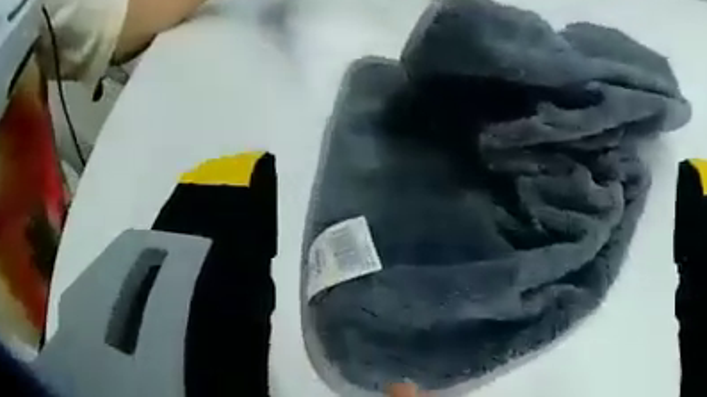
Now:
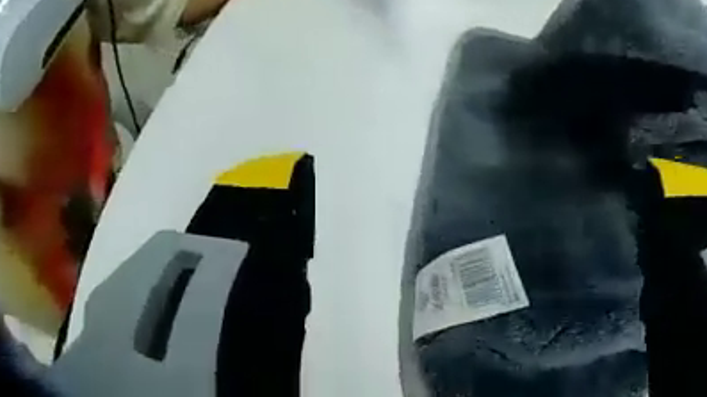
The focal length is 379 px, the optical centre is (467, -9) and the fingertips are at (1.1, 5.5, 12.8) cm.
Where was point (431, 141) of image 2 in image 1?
[323, 155]
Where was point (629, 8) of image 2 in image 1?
[467, 33]
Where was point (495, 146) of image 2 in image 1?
[375, 155]
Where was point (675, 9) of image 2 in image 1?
[514, 32]
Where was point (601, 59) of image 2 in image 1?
[452, 78]
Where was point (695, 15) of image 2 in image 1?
[537, 35]
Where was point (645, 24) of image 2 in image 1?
[483, 46]
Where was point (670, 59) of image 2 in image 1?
[509, 75]
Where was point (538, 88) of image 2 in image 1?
[414, 105]
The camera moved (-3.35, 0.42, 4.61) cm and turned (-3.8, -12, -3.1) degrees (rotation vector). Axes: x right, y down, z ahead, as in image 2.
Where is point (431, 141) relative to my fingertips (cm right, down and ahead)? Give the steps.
Same point in image 1: (323, 155)
Lens distortion: too large to triangulate
Depth by eye ≈ 21.0 cm
Right of the camera ≈ -2.1 cm
Down from the camera ≈ 8.9 cm
Offset = (right, down, depth) - fingertips = (-2.1, 8.9, 21.0) - (1.1, 5.5, 12.8) = (-3.2, 3.4, 8.2) cm
If I closed now, would that point be between the fingertips? no
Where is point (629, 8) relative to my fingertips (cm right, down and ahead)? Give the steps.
Same point in image 1: (467, 33)
Lens distortion: too large to triangulate
Depth by eye ≈ 16.9 cm
Right of the camera ≈ 7.8 cm
Down from the camera ≈ 0.8 cm
Offset = (right, down, depth) - fingertips = (7.8, 0.8, 16.9) - (1.1, 5.5, 12.8) = (6.7, -4.7, 4.1) cm
If I closed now, would that point be between the fingertips? no
